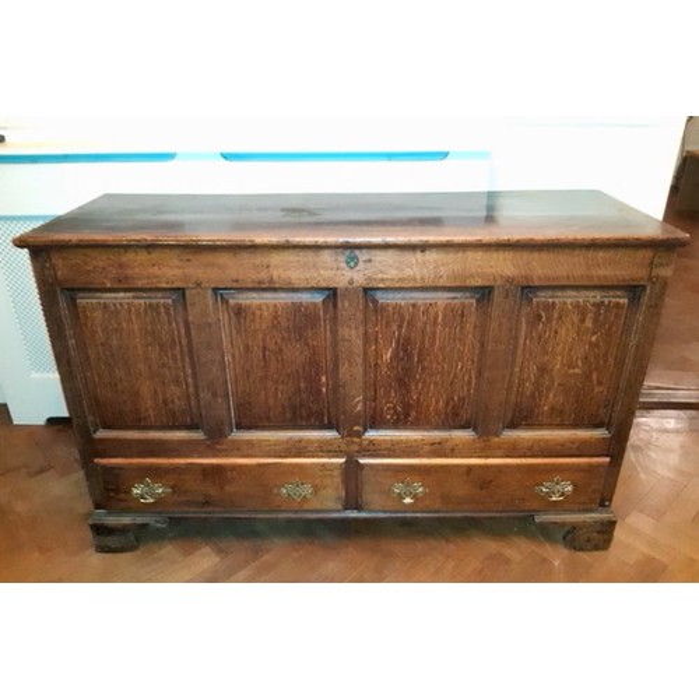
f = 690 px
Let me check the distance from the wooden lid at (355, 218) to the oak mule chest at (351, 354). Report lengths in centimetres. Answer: 31
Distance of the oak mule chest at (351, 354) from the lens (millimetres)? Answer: 1548
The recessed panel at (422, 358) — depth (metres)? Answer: 1.56
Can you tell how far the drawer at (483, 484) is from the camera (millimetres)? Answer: 1691
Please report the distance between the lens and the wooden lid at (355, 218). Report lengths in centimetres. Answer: 157
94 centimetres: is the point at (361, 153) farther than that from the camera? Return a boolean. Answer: true
